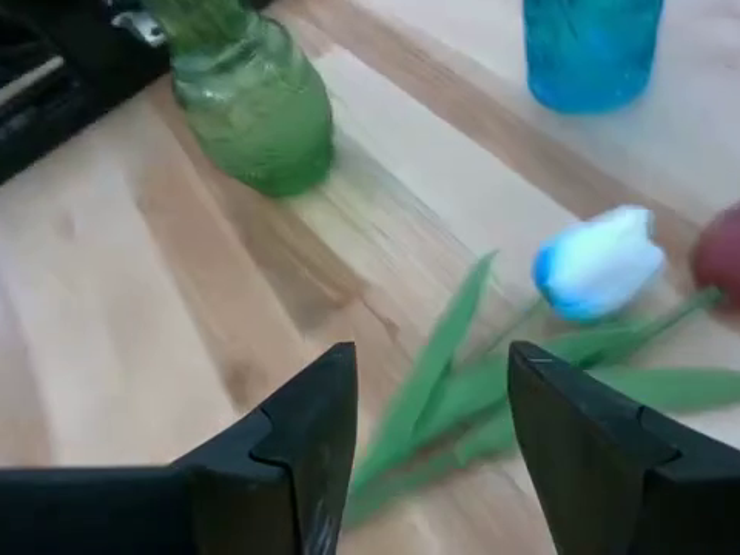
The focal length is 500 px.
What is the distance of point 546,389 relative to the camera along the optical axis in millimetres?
83

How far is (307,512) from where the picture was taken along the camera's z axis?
0.07 metres

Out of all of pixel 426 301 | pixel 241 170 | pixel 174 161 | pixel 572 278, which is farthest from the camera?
pixel 174 161

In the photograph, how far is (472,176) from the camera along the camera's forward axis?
9.95 inches

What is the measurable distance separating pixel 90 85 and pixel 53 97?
36 millimetres

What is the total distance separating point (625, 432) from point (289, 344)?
0.19 metres

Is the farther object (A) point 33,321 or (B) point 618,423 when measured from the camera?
(A) point 33,321

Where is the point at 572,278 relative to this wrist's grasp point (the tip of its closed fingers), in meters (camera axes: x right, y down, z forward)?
(0.057, -0.019, 0.063)

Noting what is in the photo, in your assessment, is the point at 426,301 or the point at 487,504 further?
the point at 426,301

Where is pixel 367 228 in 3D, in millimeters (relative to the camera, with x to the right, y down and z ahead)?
(-1, -25, 257)

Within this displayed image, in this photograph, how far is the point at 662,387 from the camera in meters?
0.17

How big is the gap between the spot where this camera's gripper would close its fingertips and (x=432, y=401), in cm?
7.7

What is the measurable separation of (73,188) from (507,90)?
0.30 m

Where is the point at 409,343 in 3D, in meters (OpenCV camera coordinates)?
(0.017, 0.029, 0.216)

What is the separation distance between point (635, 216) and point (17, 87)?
51.3 centimetres

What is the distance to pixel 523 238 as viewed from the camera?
0.23 meters

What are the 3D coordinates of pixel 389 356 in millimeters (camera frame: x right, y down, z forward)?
(9, 34, 216)

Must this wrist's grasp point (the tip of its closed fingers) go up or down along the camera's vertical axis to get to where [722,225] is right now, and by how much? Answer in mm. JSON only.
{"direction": "up", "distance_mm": 38}

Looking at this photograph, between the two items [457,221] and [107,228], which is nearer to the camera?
[457,221]

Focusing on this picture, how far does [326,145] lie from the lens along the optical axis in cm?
27.1

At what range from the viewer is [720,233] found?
0.17 metres

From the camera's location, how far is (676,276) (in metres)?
0.19

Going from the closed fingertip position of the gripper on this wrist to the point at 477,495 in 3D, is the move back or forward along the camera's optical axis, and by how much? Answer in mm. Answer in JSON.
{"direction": "forward", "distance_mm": 68}

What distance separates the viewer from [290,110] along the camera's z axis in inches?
9.40

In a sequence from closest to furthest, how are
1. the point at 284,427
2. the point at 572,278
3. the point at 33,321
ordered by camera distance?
1. the point at 284,427
2. the point at 572,278
3. the point at 33,321

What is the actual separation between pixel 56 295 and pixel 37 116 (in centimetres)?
17.1

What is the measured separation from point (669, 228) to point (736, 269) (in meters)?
0.04
